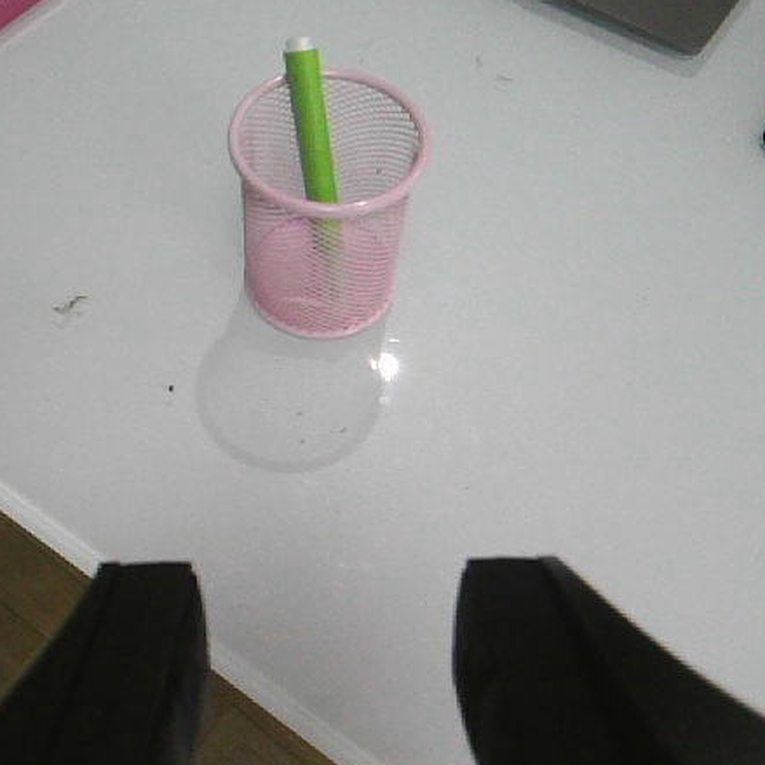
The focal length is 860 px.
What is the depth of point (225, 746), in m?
1.033
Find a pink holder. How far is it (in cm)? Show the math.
Pixel: (321, 260)
Endpoints: (245, 214), (409, 194)
Span in the image = √((409 − 245)² + (214 − 194)²) = 165 px
True span ≈ 7.3 cm
Depth = focal length × true span / span in the image = 860 × 7.3 / 165 = 38.0 cm
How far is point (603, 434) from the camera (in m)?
0.421
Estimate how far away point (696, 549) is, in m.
0.392
